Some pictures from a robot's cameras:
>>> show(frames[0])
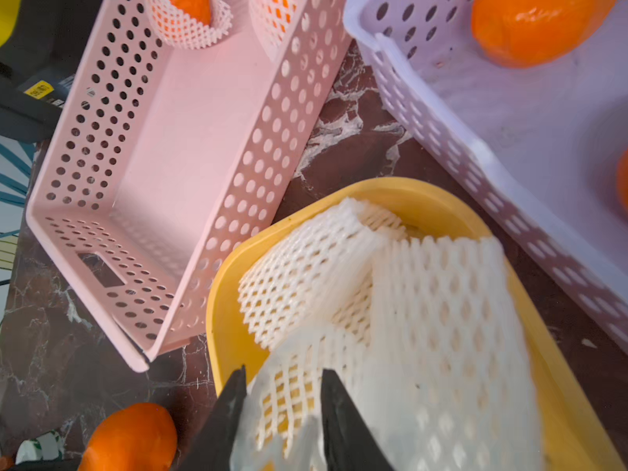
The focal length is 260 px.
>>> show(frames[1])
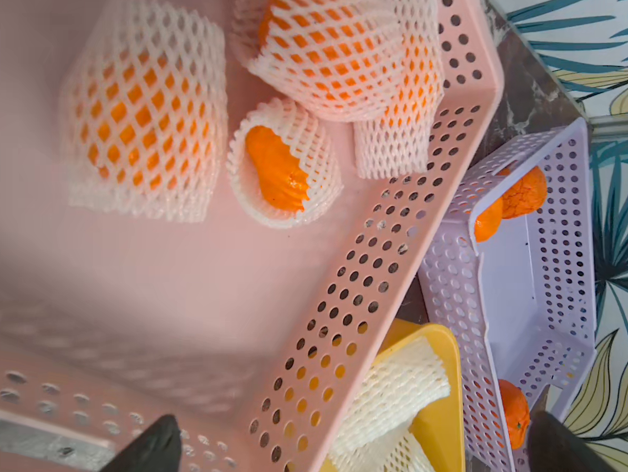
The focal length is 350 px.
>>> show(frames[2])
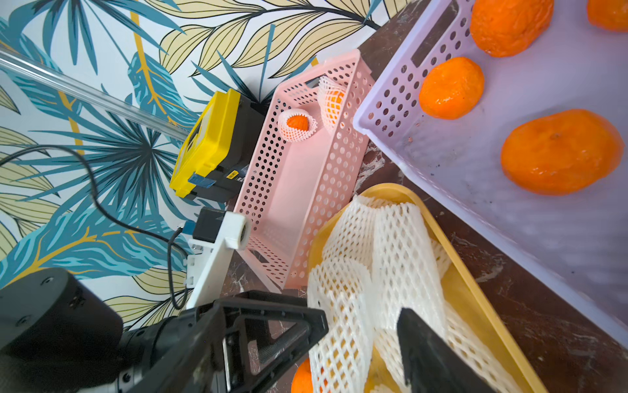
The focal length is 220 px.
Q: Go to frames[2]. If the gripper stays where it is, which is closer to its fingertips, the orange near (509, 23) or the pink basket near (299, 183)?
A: The orange.
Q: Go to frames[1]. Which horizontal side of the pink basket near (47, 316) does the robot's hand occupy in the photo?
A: Right.
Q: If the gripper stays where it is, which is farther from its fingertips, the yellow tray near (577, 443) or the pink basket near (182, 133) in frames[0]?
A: The pink basket.
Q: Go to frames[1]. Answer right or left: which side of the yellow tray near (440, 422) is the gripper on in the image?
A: Left.
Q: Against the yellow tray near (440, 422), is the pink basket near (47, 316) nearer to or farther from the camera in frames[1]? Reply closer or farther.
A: Closer.
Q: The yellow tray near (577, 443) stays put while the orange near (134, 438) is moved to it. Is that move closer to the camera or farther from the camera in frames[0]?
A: Closer.
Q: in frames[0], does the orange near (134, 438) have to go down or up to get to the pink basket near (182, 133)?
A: Up.
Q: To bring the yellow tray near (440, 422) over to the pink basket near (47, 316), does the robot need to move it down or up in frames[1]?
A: Up.
